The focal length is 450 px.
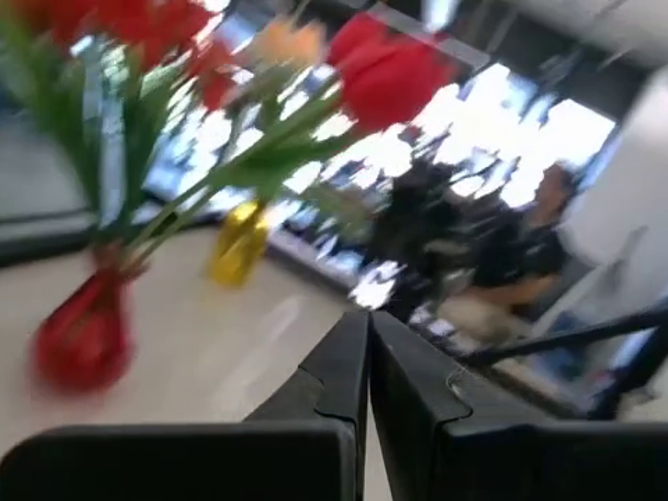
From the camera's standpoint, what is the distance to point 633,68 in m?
4.03

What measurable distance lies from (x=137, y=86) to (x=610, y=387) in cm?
79.2

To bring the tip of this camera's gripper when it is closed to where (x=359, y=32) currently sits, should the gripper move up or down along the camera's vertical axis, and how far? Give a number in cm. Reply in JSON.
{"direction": "up", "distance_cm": 16.5}

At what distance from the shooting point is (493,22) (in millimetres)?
4174

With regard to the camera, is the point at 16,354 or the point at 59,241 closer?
the point at 16,354

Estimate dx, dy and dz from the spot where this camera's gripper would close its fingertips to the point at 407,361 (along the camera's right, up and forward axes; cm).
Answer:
(0.5, 0.1, -3.2)

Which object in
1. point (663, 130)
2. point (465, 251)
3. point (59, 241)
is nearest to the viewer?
point (59, 241)

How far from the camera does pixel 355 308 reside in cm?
77.4

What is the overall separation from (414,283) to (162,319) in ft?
1.41

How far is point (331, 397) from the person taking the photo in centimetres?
6.5

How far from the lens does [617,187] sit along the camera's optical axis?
13.794 feet

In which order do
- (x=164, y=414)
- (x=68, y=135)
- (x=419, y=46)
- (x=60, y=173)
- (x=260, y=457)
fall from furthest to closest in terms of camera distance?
(x=60, y=173), (x=164, y=414), (x=68, y=135), (x=419, y=46), (x=260, y=457)

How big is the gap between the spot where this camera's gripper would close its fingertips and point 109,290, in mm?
254

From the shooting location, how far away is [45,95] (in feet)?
0.82

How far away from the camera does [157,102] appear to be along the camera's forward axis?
0.992ft

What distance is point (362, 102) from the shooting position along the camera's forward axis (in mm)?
195

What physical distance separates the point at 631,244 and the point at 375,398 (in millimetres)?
5001

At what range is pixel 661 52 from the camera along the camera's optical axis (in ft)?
12.36

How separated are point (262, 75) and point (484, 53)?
4.32 metres

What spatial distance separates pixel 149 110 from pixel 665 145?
493.9cm

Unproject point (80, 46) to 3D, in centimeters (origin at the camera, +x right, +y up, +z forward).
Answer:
(-14.8, 11.8, 25.8)

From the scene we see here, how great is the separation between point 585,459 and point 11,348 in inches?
15.53

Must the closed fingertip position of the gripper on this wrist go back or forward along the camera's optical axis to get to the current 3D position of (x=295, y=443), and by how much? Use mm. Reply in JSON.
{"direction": "back", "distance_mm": 75}

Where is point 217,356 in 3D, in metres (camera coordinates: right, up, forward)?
(-0.117, -0.107, 0.449)

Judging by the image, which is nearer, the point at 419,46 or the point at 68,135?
the point at 419,46

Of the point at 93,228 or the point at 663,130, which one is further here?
the point at 663,130

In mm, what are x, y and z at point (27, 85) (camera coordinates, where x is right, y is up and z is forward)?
(-168, 90, 242)
